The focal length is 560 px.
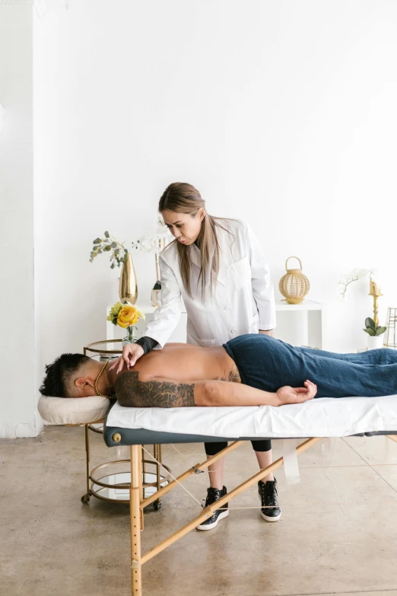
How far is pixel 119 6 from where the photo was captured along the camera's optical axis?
3.51 m

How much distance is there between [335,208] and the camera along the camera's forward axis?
145 inches

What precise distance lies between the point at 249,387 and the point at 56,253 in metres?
2.21

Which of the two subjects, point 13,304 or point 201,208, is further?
point 13,304

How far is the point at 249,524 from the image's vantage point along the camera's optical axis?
2.15 m

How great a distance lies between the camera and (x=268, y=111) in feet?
11.9

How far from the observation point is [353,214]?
3.70 meters

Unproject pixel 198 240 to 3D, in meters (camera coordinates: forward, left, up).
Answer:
(2.05, 0.00, 0.21)

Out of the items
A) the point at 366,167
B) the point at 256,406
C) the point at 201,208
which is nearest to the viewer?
the point at 256,406

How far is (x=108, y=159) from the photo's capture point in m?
3.56

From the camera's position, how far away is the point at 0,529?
6.96 feet

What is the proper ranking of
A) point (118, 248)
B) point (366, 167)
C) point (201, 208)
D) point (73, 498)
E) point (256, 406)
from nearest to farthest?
point (256, 406) < point (201, 208) < point (73, 498) < point (118, 248) < point (366, 167)

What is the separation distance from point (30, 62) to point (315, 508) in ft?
9.01

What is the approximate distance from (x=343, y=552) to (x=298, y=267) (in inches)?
81.4

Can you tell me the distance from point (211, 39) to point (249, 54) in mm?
264

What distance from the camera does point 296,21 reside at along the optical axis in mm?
3607

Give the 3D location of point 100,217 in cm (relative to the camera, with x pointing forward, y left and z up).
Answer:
(358, 63, 52)

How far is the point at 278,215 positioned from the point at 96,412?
90.0 inches

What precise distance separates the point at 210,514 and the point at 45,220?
7.77 feet

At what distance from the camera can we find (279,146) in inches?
143

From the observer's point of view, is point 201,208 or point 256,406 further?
point 201,208

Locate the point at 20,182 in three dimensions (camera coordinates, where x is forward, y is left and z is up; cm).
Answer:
(318, 101, 66)

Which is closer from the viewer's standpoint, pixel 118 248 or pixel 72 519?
pixel 72 519
